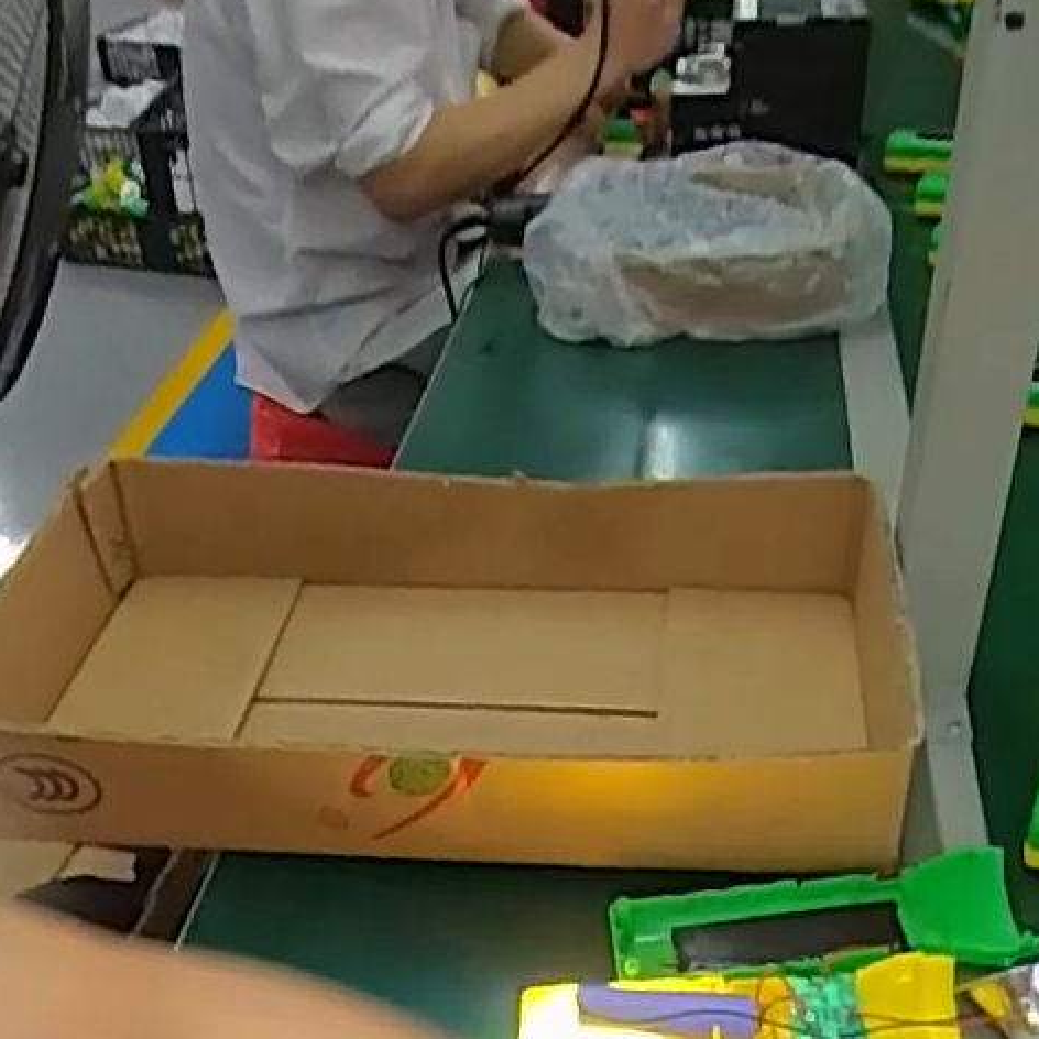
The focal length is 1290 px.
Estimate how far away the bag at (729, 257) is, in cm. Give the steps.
Edge pixels: (523, 253), (891, 234)
Physical size ≈ 30.6 cm
Size in pixels = √((891 - 523)² + (253 - 234)²) = 368 px
Distance from the camera = focal length × physical size / size in pixels = 1290 × 30.6 / 368 = 107.3 cm
